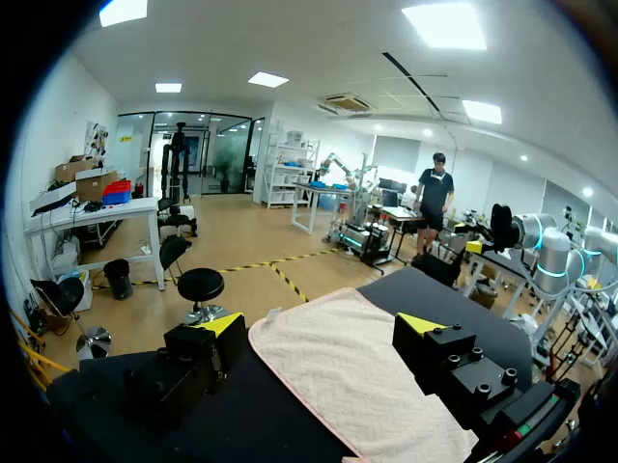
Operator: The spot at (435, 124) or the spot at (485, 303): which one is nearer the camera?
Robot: the spot at (485, 303)
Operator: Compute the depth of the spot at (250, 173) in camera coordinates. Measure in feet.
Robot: ~13.5 ft
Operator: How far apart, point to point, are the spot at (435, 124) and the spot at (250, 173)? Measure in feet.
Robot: ~12.3 ft
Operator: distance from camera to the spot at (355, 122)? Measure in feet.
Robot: ~12.1 ft
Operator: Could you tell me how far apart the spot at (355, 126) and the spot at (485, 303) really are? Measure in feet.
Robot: ~13.6 ft
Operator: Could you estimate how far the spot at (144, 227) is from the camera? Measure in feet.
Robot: ~6.6 ft
